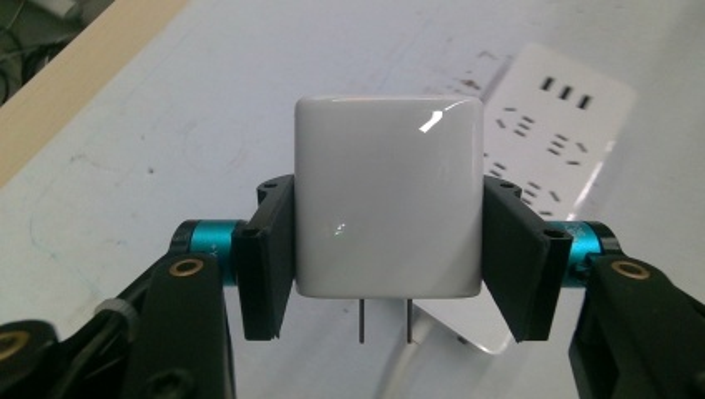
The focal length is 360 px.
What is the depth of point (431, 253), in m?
0.094
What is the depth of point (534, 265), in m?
0.074
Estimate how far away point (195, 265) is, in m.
0.072
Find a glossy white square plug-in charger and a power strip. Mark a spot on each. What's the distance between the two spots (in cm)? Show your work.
Glossy white square plug-in charger: pixel (388, 187), depth ≈ 9.3 cm
Power strip: pixel (556, 110), depth ≈ 25.2 cm
Offset across the image ≈ 14.6 cm
Depth offset = 25.2 − 9.3 = 15.9 cm
Distance = √(offset across the image² + depth offset²) = √(14.6² + 15.9²) = 21.6 cm
